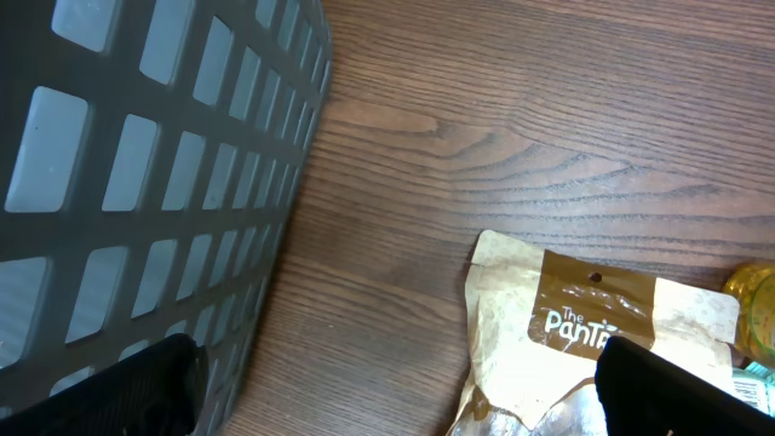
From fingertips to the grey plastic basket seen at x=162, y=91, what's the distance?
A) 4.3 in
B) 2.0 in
A
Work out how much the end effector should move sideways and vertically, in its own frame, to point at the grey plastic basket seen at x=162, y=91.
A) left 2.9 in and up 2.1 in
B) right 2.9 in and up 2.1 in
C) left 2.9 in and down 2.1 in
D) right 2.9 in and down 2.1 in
A
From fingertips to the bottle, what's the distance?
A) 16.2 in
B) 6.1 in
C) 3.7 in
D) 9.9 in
D
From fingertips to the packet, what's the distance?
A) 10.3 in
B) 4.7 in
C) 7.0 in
C
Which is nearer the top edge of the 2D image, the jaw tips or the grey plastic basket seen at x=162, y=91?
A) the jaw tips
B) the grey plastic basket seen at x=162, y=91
B
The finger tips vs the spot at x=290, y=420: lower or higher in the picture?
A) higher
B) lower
A
